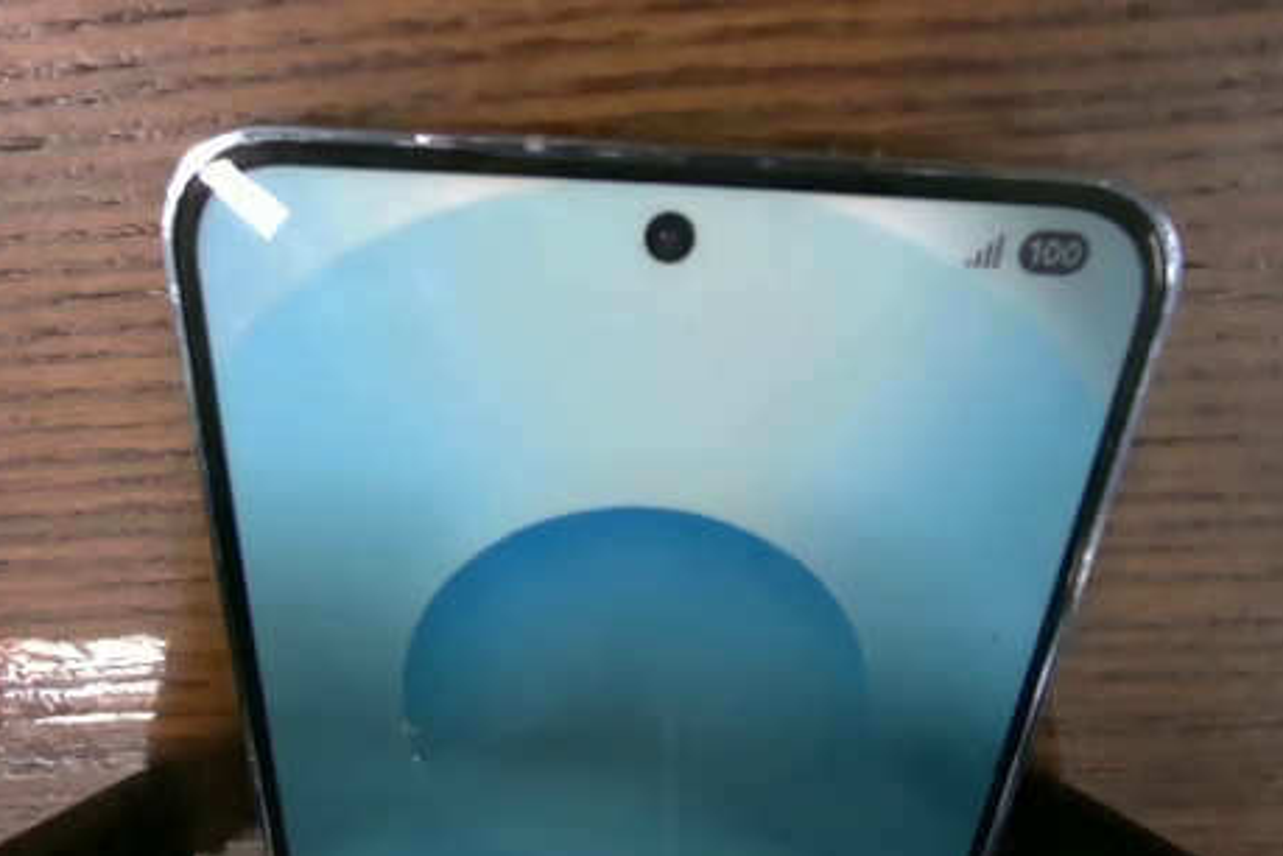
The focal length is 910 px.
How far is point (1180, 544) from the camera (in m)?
0.084
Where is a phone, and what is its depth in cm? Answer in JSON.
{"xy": [663, 415], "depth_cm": 7.0}
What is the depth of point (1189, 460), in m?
0.080
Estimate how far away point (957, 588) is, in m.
0.076
